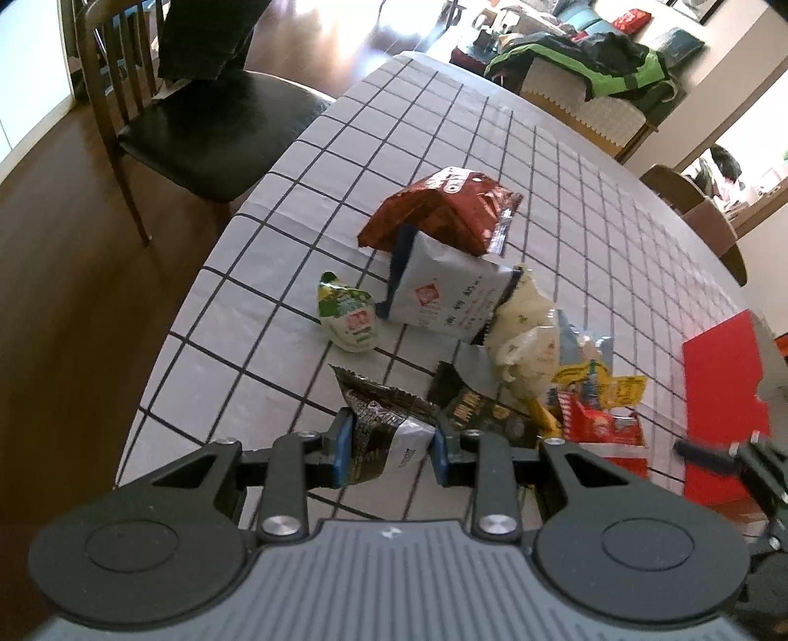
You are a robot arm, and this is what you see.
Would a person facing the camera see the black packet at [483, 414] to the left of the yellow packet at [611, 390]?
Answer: No
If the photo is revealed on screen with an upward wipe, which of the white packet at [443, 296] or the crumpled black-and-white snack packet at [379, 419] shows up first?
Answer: The crumpled black-and-white snack packet
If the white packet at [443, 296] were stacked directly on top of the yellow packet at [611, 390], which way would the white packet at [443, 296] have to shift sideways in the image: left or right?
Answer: Right
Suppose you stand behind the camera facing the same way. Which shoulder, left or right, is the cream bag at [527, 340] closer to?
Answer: Right
